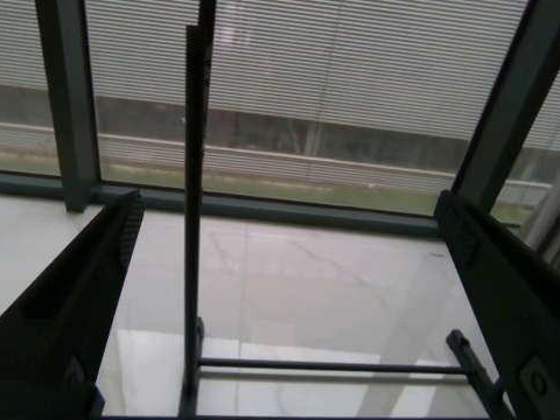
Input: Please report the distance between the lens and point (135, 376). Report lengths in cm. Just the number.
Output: 81.8
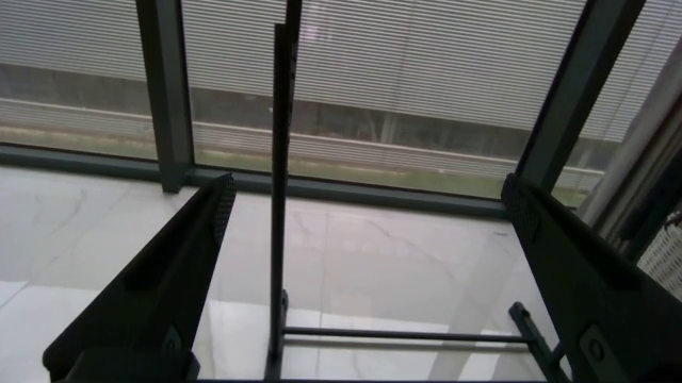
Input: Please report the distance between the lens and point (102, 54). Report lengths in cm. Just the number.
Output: 123.3
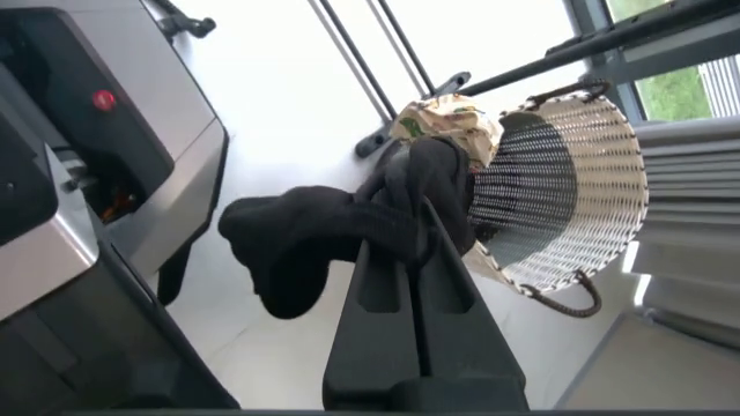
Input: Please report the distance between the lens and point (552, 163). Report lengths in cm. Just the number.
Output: 87.6
